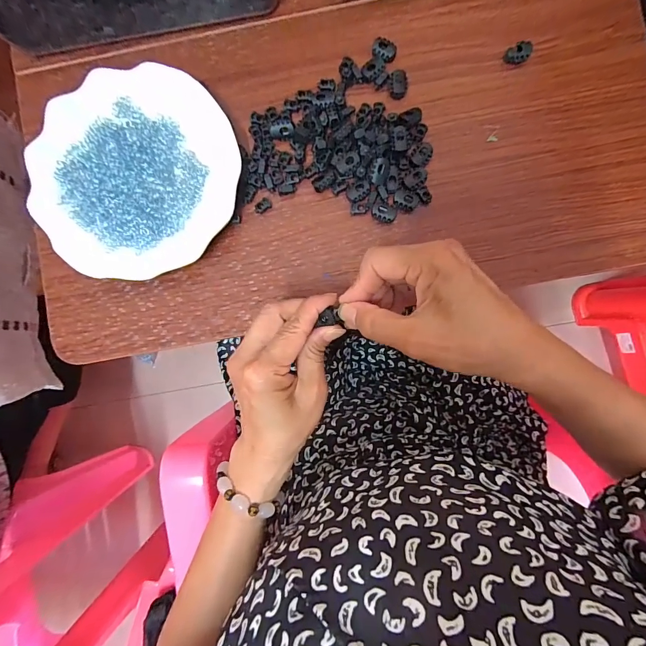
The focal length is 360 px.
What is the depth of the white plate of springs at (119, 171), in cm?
31.6
